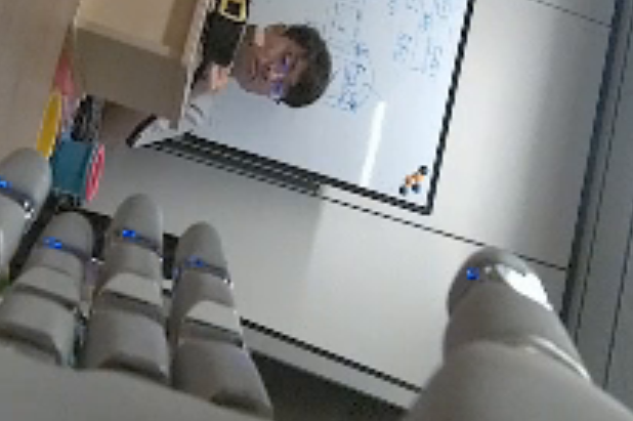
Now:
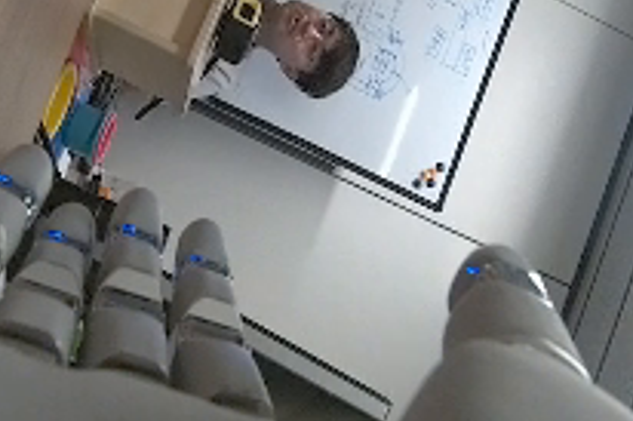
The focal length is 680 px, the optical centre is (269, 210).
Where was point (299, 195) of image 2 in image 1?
[288, 218]
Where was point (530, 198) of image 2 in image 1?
[514, 189]
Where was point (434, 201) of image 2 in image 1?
[422, 204]
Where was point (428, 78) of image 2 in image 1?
[399, 83]
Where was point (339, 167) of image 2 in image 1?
[323, 186]
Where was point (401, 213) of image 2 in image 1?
[390, 223]
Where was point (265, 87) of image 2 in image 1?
[240, 116]
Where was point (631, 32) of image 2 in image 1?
[586, 12]
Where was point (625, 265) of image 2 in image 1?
[618, 239]
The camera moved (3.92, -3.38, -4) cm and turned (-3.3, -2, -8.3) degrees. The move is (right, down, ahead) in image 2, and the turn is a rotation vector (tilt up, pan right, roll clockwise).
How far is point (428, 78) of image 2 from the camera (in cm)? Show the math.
In image 1: (399, 83)
Lens distortion: small, but non-square pixels can throw off triangulation
Estimated depth ≈ 214.9 cm
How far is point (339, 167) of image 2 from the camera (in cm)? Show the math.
In image 1: (323, 186)
Lens distortion: small
With the camera's turn undone = (323, 186) rotated by (3.3, 2, 8.3) degrees = (353, 156)
Disparity in x = 353 - 339 = 14 px
Pixels from centre = 353 - 269 = 84 px
Depth = (focal length * move right - pixels from centre * move ahead) / disparity = (680 * 3.92 - 84 * (-4)) / 14 = (2665.6 - (-336)) / 14 = 3001.6 / 14 = 214.4 cm
